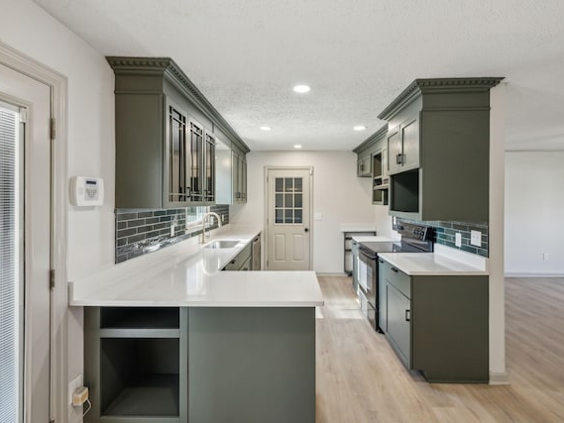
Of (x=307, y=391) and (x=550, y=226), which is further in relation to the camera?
(x=550, y=226)

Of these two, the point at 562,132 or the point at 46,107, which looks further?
the point at 562,132

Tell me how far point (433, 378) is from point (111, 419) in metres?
2.26

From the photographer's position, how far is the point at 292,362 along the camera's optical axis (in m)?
1.82

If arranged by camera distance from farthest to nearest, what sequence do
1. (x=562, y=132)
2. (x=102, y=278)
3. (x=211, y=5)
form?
(x=562, y=132) → (x=102, y=278) → (x=211, y=5)

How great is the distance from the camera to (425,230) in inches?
139

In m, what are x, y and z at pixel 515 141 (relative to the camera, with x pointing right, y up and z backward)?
(3.63, 1.09, -5.04)

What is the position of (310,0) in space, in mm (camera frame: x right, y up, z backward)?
(134, 978, -1528)

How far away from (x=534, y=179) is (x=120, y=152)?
678cm

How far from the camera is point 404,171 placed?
10.1 ft

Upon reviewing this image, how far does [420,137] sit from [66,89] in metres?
2.40

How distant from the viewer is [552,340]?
3.32 metres

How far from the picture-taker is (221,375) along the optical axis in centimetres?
183

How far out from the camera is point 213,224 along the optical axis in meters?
5.05

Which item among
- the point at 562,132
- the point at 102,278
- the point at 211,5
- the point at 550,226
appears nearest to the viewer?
the point at 211,5

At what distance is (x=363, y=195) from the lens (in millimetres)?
6135

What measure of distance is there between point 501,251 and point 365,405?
154cm

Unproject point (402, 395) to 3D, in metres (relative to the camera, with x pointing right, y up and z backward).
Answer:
(0.89, -1.36, -2.41)

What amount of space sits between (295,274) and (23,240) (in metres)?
1.55

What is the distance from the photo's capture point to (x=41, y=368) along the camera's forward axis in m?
1.66

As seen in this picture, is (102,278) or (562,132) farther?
(562,132)

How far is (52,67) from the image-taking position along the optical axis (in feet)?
5.56

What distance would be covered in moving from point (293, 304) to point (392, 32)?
1572 mm
